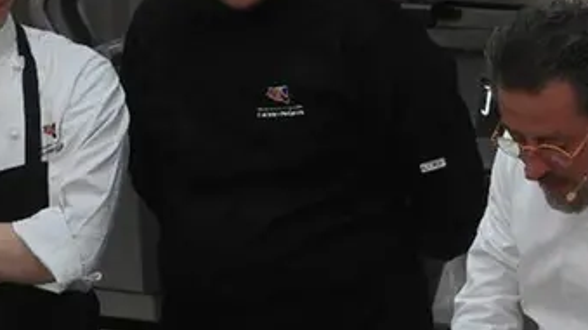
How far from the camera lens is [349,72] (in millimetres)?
6111

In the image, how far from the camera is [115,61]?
7.57m

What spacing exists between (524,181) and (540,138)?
1.36ft

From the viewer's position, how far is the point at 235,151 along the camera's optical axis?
6.15 meters

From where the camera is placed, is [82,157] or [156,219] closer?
[82,157]

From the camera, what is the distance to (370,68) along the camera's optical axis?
611 centimetres

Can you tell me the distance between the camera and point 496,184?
5338mm

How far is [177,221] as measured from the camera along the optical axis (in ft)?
20.6

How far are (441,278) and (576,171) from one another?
2.31 m

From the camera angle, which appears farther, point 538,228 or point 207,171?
point 207,171

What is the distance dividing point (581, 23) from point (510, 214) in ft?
1.70

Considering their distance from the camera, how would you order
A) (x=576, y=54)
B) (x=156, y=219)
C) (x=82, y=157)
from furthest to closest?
(x=156, y=219)
(x=82, y=157)
(x=576, y=54)

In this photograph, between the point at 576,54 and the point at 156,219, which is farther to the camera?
the point at 156,219

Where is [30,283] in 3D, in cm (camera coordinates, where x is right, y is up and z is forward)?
(-36, -16, 568)

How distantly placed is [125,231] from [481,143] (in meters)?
0.96

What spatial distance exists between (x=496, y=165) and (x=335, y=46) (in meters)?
0.79

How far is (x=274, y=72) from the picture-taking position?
6145 millimetres

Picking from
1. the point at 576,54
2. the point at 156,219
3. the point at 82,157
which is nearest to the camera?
the point at 576,54

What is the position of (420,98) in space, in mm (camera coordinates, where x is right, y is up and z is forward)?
(184, 97, 6112)

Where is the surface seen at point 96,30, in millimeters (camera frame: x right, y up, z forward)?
(-360, 245, 7680)

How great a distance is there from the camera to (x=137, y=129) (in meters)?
6.33

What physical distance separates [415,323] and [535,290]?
3.66 ft

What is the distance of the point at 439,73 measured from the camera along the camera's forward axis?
617cm
